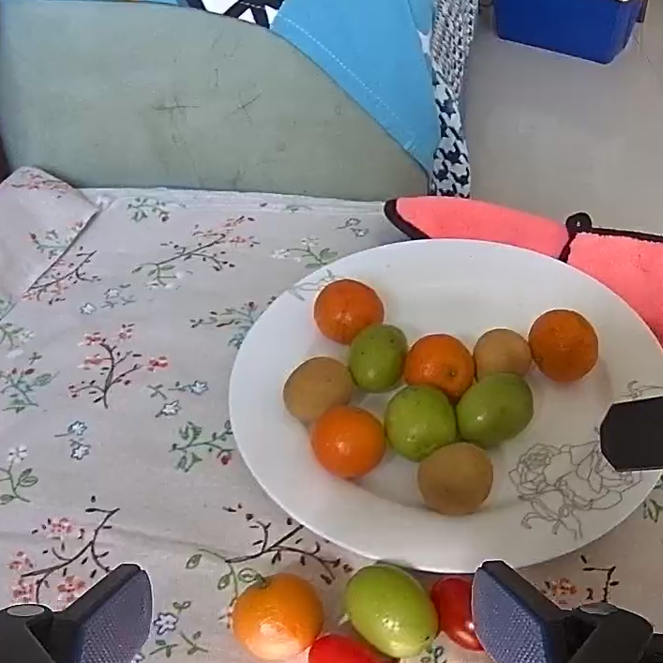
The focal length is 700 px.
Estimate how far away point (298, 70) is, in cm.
40.7
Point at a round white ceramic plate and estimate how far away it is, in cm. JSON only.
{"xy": [555, 498], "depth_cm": 26.8}
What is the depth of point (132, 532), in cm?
28.1
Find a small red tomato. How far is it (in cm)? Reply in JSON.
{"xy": [451, 591], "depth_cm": 23.8}
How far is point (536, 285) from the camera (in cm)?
35.8
